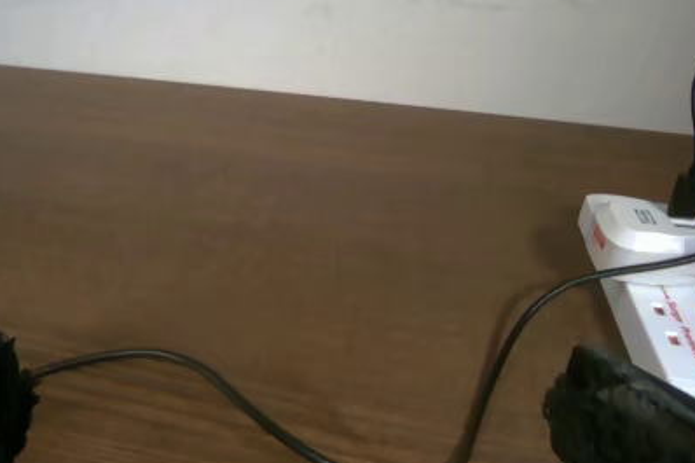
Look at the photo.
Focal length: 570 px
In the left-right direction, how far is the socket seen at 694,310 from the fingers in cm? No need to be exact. 22 centimetres right.
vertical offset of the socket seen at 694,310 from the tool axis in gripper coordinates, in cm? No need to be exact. 14 centimetres down.
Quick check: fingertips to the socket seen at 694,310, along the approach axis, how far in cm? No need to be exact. Approximately 18 centimetres.
